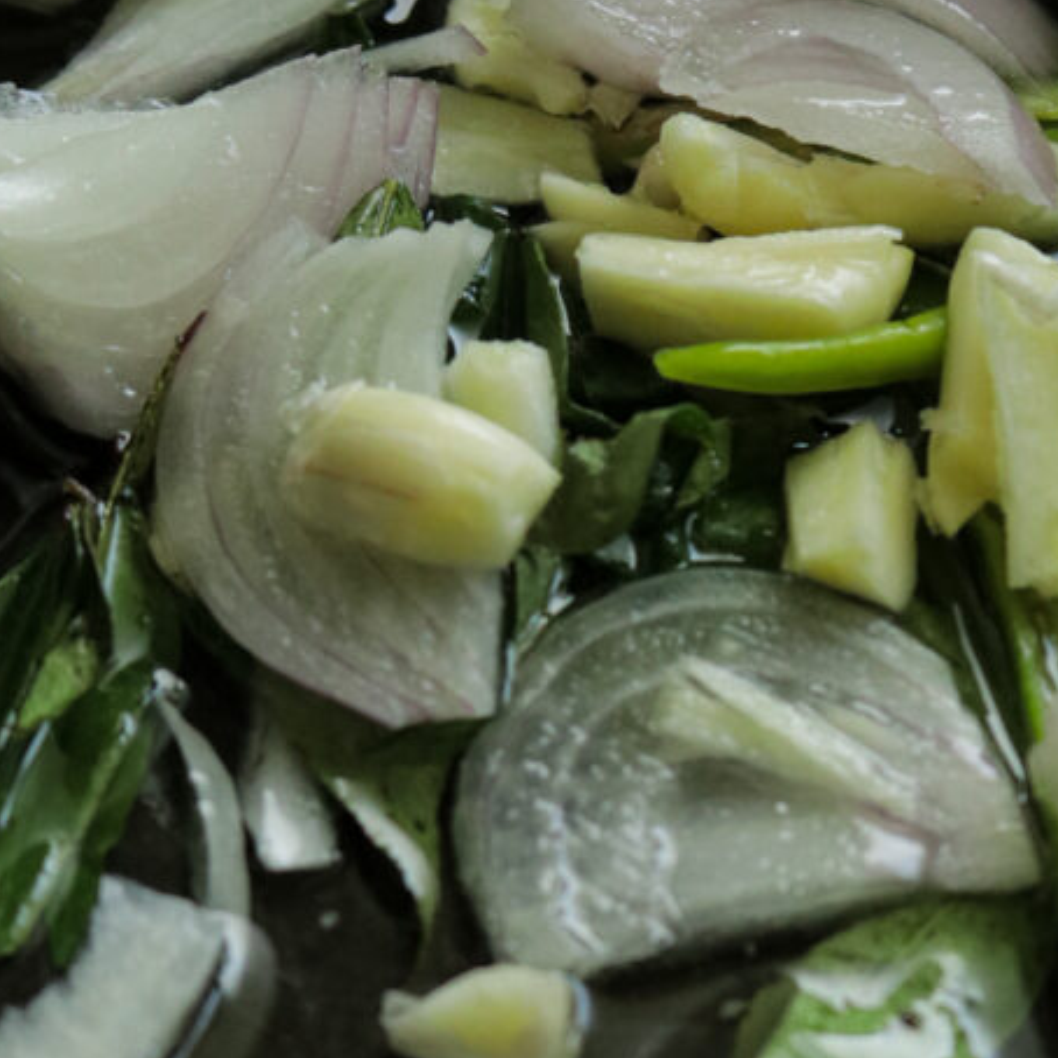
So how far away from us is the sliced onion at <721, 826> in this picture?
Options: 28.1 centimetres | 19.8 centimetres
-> 28.1 centimetres
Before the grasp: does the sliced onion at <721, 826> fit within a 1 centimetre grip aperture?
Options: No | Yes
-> No
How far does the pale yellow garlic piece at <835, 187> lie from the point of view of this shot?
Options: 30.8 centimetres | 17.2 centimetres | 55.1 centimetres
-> 30.8 centimetres
